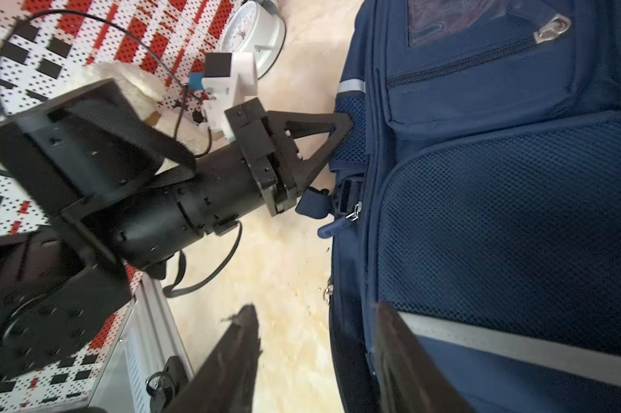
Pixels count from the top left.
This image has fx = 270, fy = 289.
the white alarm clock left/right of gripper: left
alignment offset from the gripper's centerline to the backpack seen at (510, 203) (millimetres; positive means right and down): [+105, -11]
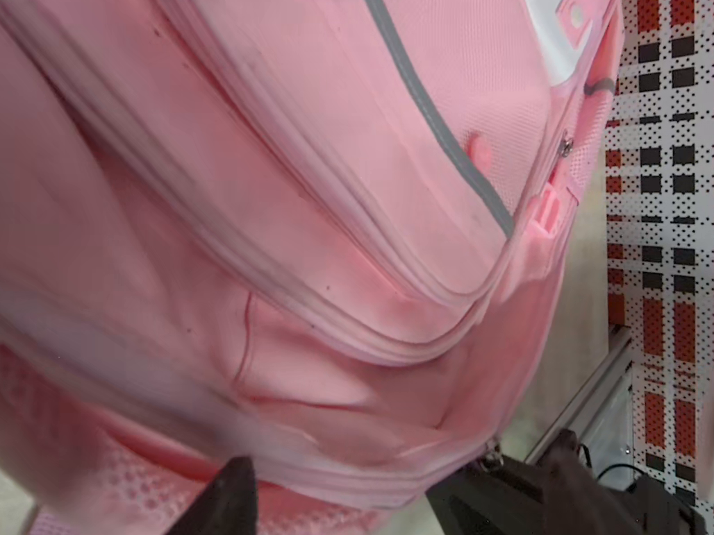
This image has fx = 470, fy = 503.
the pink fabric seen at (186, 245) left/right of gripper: left
